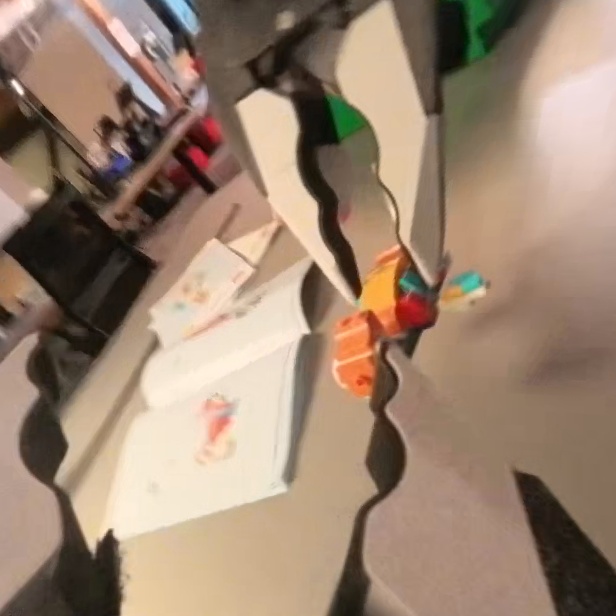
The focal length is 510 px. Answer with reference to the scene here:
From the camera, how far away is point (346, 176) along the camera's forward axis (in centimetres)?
53.2

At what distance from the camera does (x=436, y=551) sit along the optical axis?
74 mm

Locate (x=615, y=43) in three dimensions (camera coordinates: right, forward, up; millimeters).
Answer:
(180, 388, 155)

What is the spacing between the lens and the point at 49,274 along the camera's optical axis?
2.00 meters

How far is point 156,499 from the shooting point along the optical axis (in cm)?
32.5

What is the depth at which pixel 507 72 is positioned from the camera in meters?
0.46

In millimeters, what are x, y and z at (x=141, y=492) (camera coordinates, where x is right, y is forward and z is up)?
(-125, 343, -137)

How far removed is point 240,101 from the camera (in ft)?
0.76

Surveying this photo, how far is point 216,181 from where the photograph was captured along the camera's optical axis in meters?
5.17

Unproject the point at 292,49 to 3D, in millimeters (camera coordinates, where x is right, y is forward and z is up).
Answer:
(-11, 228, 101)

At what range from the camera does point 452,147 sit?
0.43 meters

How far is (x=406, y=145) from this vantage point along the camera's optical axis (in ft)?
0.68
